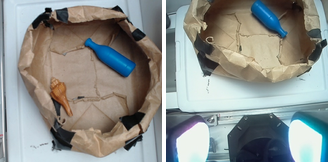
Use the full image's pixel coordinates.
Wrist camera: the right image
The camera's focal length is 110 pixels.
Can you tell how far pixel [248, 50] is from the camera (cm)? 28.4
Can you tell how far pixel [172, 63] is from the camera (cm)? 29.5
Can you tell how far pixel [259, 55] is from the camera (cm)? 28.4
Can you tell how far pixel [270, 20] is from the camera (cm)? 26.2
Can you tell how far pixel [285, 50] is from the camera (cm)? 28.3
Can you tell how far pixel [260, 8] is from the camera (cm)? 25.8
